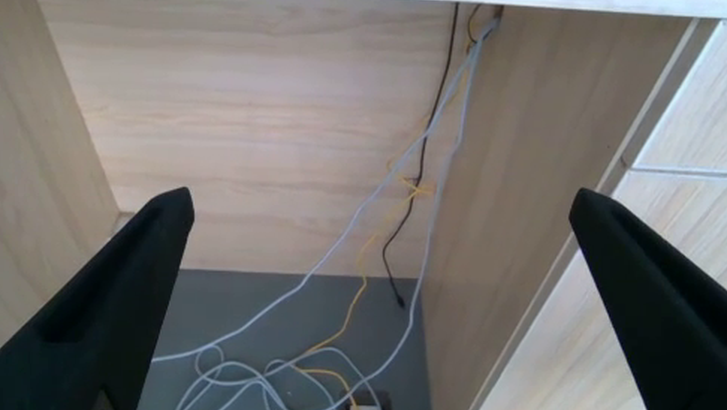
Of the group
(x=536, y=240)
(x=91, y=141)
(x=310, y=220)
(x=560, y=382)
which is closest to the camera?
(x=536, y=240)

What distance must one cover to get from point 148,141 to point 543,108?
0.79m

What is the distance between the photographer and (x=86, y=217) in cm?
102.0

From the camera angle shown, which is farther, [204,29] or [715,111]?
[204,29]

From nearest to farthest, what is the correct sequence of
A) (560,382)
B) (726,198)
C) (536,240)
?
(726,198) < (536,240) < (560,382)

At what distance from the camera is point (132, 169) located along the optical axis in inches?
43.50

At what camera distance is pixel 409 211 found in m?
1.18

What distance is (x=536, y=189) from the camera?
2.067 feet

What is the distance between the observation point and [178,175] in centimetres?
111.5

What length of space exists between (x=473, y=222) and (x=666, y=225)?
43.1cm

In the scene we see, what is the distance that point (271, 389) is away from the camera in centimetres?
113.1

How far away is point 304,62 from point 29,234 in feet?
1.80

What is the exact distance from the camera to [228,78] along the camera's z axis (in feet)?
3.12

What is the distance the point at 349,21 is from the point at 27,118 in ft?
1.81

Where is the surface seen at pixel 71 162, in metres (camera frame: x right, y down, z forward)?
(-0.556, -0.081, 0.955)

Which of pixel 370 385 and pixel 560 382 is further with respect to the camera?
pixel 370 385

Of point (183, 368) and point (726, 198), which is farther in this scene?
point (183, 368)

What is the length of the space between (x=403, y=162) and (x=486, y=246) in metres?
0.33

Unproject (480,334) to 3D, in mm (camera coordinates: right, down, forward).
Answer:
(190, 209, 816)

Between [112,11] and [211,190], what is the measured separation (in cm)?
41.9

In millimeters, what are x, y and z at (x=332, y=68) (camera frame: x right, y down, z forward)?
(-55, -248, 932)

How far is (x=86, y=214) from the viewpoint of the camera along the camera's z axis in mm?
1020

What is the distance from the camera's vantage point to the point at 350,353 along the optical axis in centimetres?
120.0
